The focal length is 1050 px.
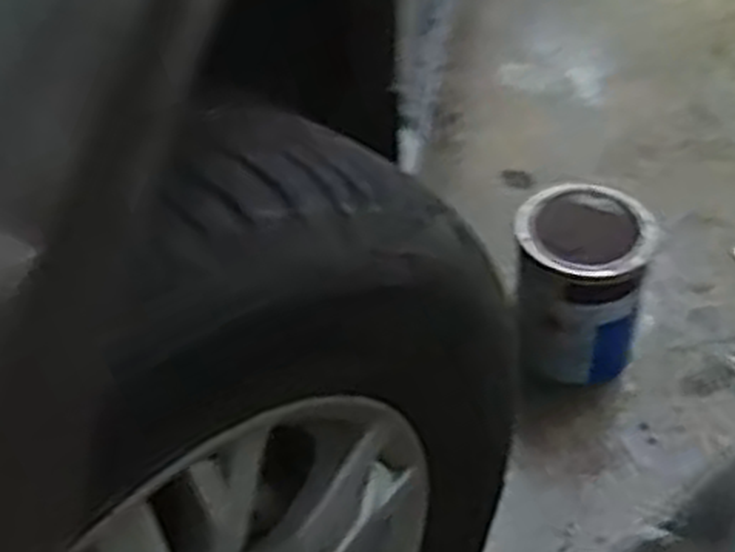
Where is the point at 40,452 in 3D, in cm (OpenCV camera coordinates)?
(-13.6, 7.5, 44.6)

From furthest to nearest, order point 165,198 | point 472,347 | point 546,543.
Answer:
1. point 546,543
2. point 472,347
3. point 165,198

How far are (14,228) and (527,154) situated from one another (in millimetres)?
1448

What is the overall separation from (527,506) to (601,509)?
0.102m

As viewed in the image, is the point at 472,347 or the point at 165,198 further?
the point at 472,347

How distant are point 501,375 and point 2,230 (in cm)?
40.0

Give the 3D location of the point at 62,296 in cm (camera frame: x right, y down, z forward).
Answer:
(-13.2, 1.0, 46.9)

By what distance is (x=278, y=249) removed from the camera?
0.511m

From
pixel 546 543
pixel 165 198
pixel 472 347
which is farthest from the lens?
pixel 546 543

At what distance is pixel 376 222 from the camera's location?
1.849ft

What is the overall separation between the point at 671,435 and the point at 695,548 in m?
1.087

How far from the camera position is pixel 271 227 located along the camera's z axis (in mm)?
506

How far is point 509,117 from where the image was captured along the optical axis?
5.997ft

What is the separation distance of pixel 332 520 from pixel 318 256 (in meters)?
0.263

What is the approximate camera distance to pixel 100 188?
0.482 m

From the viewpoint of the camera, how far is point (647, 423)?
1299mm

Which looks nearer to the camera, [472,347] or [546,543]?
[472,347]

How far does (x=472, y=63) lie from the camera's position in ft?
5.903

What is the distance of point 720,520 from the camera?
25.3cm

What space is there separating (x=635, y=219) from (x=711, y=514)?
1076 mm

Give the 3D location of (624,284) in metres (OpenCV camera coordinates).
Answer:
(0.297, 0.010, 1.189)

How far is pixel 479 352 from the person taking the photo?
2.351 ft
